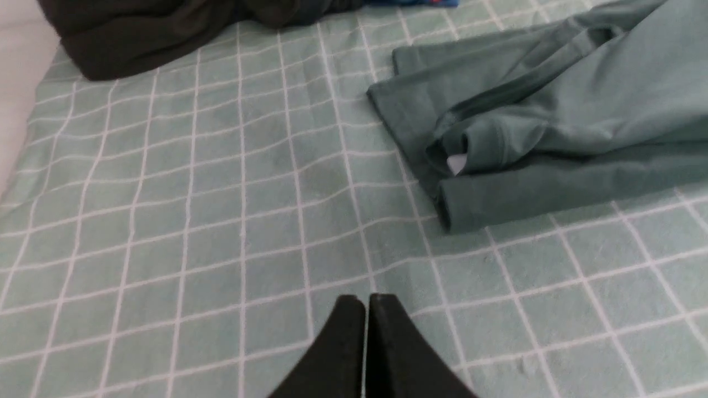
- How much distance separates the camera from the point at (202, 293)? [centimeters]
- 37.4 centimeters
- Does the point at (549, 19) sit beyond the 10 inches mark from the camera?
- Yes
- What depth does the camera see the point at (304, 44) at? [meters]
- 0.565 meters
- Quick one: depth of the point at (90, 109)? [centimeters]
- 54.5 centimeters
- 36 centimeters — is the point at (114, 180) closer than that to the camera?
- No
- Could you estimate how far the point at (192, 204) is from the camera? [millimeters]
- 434 millimeters
